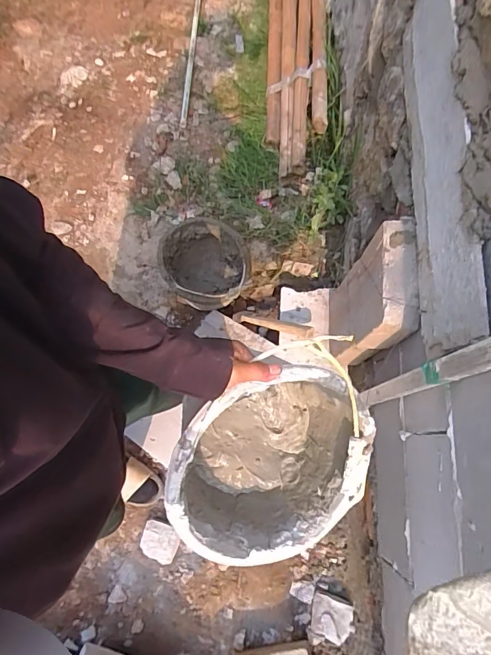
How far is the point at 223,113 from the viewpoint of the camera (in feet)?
5.574

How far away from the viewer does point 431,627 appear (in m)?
0.293

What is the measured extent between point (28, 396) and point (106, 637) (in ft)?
3.780

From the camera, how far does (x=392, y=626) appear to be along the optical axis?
0.908 m

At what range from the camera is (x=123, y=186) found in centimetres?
162.1

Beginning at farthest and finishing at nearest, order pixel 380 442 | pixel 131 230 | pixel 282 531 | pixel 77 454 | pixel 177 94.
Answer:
1. pixel 177 94
2. pixel 131 230
3. pixel 380 442
4. pixel 282 531
5. pixel 77 454

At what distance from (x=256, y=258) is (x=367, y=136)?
493 mm

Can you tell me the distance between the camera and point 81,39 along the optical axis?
2.056 metres

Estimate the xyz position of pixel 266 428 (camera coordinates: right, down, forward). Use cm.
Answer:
(3.3, 16.0, 66.7)

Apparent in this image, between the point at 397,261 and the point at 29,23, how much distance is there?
222.9cm

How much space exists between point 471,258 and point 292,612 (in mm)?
1036

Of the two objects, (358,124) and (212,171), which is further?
(212,171)

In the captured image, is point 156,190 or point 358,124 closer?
point 358,124

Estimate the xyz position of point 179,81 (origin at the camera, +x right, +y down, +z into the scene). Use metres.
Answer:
(-0.280, -1.043, 1.785)

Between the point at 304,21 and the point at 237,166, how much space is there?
2.225 feet

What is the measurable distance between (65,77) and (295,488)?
2103mm

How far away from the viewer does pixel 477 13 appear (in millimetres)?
604

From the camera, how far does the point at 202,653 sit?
1118mm

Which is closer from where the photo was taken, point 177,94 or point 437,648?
point 437,648

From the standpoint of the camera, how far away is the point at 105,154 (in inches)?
66.58

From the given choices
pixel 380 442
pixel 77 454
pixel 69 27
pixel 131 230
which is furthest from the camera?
pixel 69 27

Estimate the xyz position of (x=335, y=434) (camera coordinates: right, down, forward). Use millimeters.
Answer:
(129, 154, 604)

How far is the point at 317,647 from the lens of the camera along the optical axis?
110.7cm
